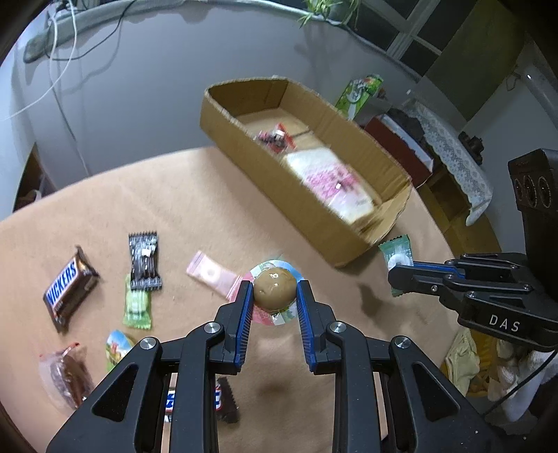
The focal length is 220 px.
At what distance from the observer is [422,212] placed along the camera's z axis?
33.6 cm

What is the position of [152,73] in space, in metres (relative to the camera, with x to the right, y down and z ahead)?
(-0.312, -0.404, 0.364)

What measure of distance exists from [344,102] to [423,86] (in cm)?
54.0

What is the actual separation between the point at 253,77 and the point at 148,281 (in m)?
0.630

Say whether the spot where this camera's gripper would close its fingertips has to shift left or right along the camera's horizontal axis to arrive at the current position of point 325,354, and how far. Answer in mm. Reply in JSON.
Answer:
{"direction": "right", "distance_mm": 18}

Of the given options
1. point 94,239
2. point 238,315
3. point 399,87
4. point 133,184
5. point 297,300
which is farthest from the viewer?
point 399,87

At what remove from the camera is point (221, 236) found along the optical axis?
19.7 centimetres

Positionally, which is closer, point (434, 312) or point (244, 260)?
point (244, 260)

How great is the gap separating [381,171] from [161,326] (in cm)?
32.2

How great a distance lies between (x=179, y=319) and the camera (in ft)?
0.497

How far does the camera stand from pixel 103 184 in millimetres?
176

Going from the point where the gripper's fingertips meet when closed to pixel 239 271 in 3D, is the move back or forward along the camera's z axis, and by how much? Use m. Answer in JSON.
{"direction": "forward", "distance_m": 0.057}

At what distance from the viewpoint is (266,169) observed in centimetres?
19.9

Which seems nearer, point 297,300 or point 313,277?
point 297,300

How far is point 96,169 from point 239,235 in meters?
0.669

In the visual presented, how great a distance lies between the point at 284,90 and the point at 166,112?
40.2 cm

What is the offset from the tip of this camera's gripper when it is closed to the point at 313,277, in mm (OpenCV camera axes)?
(38, 10, 78)

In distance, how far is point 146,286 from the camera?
14.9 centimetres

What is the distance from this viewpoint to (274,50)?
0.457 m

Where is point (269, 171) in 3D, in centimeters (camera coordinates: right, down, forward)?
(-0.6, -5.6, 19.7)

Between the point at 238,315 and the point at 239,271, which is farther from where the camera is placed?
the point at 239,271

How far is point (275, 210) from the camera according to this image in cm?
23.1

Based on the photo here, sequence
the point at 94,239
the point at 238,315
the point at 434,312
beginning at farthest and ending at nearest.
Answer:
the point at 434,312, the point at 94,239, the point at 238,315

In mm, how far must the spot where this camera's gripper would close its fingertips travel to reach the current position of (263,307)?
16

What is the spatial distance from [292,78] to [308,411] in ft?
2.637

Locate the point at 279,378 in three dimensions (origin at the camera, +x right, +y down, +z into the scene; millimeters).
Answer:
(4, 125, 152)

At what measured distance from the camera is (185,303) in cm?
15.9
